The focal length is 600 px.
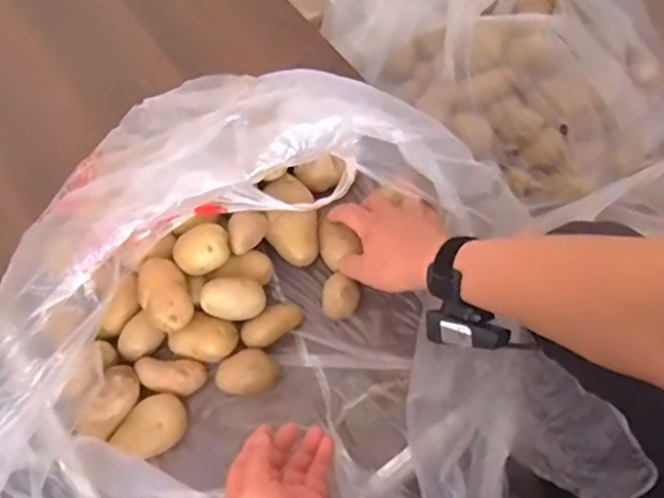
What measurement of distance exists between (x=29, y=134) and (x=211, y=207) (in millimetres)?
368

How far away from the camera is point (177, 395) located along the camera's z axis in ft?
2.003

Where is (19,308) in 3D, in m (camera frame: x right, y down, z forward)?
(-0.293, 0.056, 0.562)

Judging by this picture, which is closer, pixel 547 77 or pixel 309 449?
pixel 309 449

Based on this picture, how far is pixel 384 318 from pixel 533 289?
250 millimetres

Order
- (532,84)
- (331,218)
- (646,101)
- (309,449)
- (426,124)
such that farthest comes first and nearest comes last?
1. (646,101)
2. (532,84)
3. (331,218)
4. (426,124)
5. (309,449)

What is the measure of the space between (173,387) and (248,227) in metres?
0.181

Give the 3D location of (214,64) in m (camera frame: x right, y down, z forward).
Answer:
(-0.166, -0.261, 0.845)

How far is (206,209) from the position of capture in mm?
638

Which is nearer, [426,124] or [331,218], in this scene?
[426,124]

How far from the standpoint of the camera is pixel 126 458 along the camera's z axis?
560 millimetres

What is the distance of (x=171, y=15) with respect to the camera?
91.4 cm

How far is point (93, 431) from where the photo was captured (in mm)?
593

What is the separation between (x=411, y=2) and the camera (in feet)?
3.089

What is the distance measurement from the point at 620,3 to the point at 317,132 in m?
0.690

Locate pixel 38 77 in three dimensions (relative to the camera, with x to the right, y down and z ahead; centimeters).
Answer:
(-43.2, -25.3, 88.2)

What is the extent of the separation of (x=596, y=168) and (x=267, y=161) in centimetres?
62.3

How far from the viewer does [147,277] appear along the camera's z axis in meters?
0.612

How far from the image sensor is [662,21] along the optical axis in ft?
4.037

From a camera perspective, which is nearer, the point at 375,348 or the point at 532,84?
the point at 375,348

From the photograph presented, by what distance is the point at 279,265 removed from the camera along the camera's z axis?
0.685 meters

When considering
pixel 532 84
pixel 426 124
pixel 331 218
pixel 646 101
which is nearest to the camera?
pixel 426 124

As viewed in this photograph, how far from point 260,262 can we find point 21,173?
0.389 m
